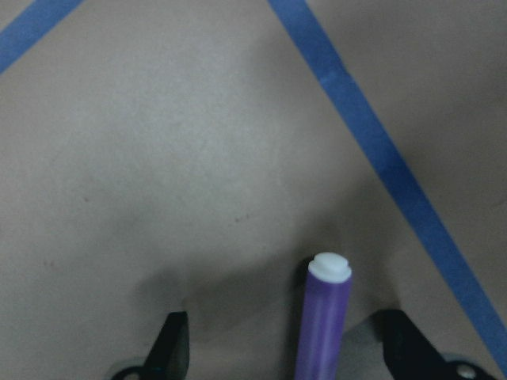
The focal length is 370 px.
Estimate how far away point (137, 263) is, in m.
0.146
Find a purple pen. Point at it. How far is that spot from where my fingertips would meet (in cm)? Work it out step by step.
Where the fingertips would meet: at (284, 323), depth ≈ 16.0 cm
Purple pen: at (329, 273), depth ≈ 13.1 cm
Ahead = object depth - fingertip depth = 13.1 - 16.0 = -2.9 cm
Right of the fingertips ≈ 1.4 cm
Down from the fingertips ≈ -2.8 cm
Distance = sqrt(ahead^2 + right^2 + down^2) = sqrt((-2.9)^2 + 1.4^2 + (-2.8)^2) = 4.3 cm
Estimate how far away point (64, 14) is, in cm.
12.4
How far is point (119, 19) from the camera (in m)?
0.123
